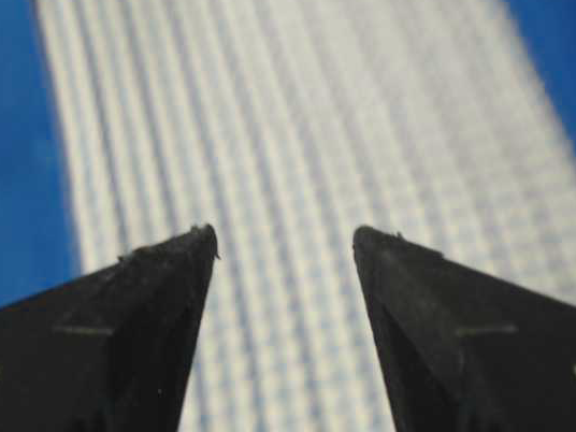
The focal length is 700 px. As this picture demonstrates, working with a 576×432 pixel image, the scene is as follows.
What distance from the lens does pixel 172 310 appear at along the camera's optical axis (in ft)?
0.37

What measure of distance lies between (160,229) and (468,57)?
20.3cm

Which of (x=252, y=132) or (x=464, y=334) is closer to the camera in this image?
(x=464, y=334)

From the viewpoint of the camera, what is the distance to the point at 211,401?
0.34m

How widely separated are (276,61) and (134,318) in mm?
334

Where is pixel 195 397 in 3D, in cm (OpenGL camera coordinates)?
(-4.6, -8.9, -34.2)

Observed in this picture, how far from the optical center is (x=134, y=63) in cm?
41.2

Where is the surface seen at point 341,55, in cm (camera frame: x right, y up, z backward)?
(3.1, 9.5, -40.9)

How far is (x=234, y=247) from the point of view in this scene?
0.37 metres

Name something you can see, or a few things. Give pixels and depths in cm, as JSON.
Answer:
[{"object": "towel", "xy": [298, 112], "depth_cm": 39.6}]

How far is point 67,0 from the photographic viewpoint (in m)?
0.43

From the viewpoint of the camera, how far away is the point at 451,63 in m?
0.41

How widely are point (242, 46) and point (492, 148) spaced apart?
0.16m

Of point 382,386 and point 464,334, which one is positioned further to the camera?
point 382,386

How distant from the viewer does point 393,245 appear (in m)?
0.13

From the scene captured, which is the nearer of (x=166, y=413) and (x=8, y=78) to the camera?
(x=166, y=413)

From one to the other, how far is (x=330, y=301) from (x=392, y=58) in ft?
0.49

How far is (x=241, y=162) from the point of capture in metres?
0.39
